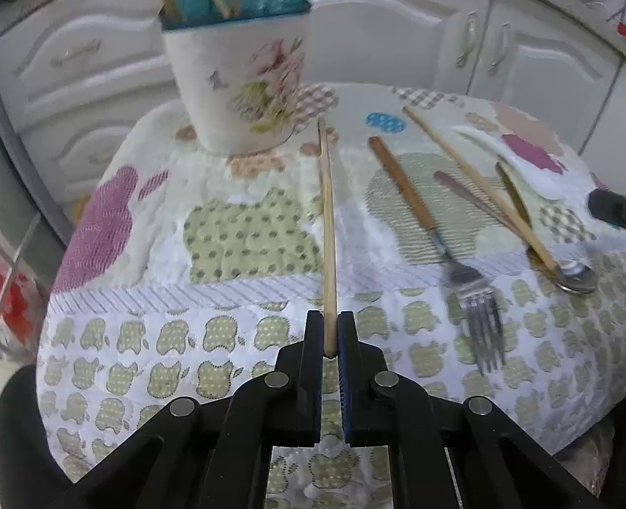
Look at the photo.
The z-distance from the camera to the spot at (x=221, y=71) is 17 centimeters.
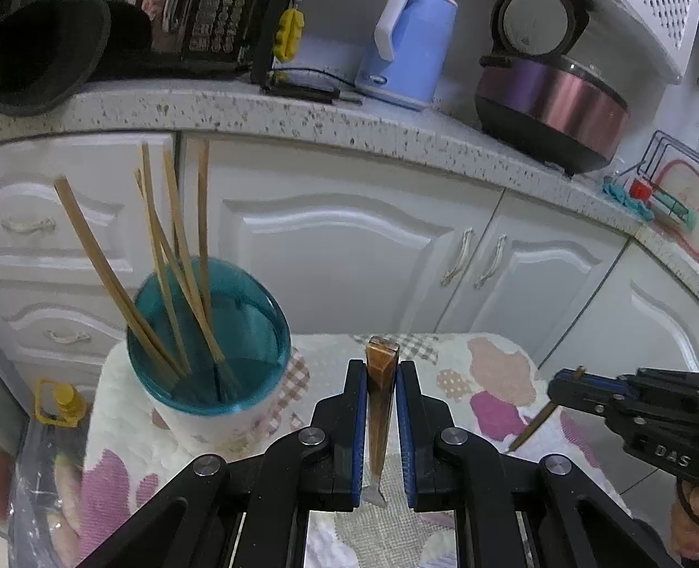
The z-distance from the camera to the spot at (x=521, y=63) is 48 centimeters.
